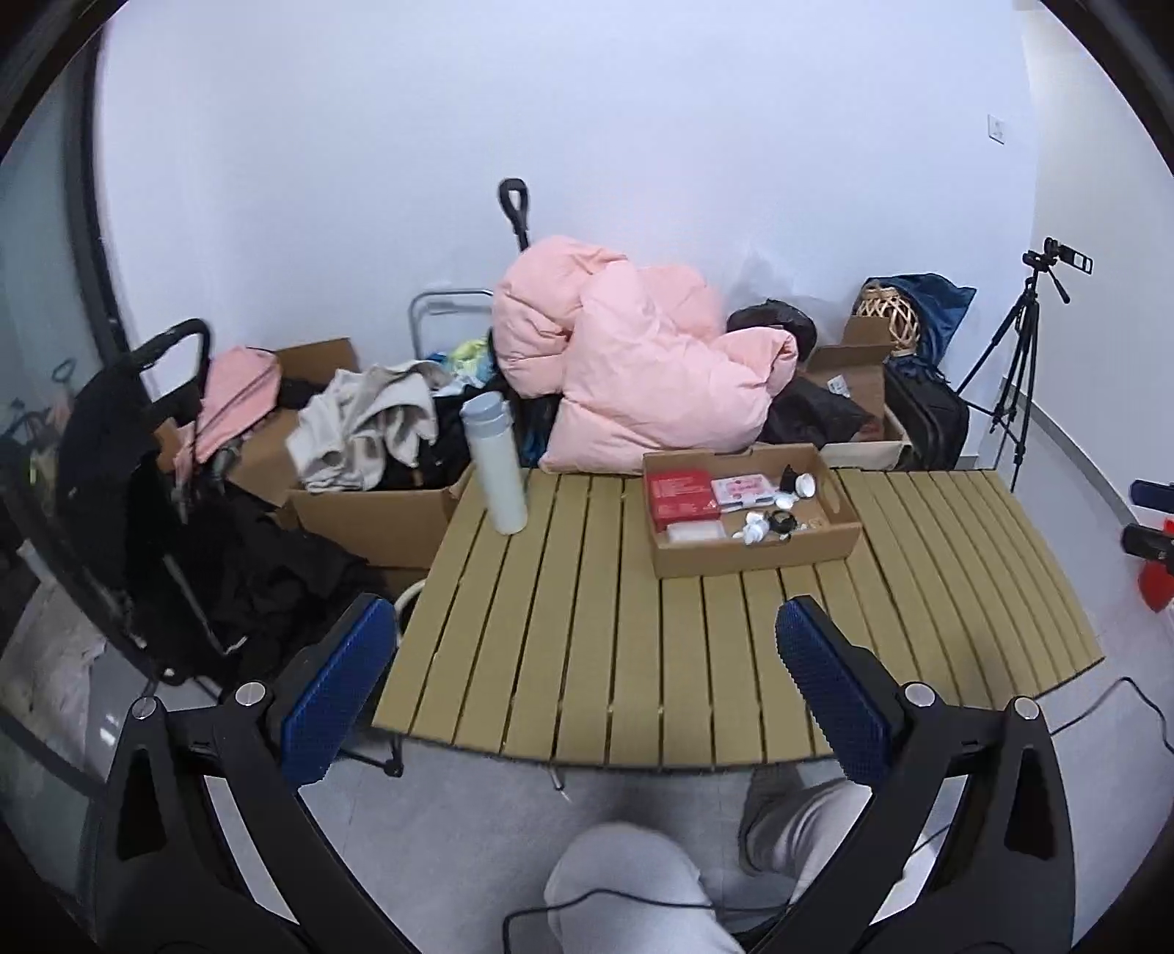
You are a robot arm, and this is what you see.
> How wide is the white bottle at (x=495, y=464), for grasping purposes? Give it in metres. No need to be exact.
Approximately 0.06 metres.
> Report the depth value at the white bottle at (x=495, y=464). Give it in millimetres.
632 millimetres.
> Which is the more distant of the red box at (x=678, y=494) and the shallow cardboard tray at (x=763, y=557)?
Probably the red box.
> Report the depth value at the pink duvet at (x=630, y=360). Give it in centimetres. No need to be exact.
72 centimetres.
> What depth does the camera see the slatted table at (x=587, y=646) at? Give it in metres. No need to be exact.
Somewhere near 0.54 metres.
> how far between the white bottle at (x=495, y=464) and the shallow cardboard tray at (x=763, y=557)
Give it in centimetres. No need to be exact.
Roughly 40 centimetres in a straight line.
